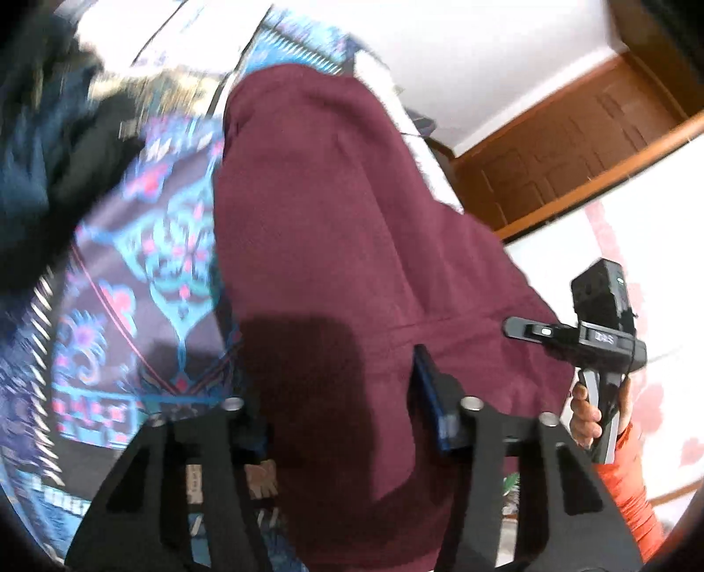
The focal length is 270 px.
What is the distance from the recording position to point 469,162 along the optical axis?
178.3 centimetres

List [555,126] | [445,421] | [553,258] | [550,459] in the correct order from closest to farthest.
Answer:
1. [550,459]
2. [445,421]
3. [553,258]
4. [555,126]

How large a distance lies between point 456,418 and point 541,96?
88.07 inches

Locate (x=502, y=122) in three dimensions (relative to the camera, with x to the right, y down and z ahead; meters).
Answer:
(1.118, -1.211, 1.513)

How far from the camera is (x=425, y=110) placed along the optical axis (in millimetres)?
1508

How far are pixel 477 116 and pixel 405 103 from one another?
0.623 m

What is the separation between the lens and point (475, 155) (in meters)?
1.732

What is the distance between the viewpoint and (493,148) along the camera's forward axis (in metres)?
1.607

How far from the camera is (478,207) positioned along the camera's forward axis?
172.9 cm

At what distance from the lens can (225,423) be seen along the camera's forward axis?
0.069 metres

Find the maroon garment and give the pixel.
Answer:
[335, 229]

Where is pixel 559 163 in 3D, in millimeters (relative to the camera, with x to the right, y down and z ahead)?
(1330, -777, 1225)

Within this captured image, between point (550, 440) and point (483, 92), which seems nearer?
point (550, 440)

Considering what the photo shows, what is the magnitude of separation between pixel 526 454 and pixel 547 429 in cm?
1.1

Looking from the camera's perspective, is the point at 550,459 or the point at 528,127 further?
the point at 528,127

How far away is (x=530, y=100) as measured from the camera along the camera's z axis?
4.226 feet

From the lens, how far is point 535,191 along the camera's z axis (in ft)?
4.524

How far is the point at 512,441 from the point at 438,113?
2.002 m
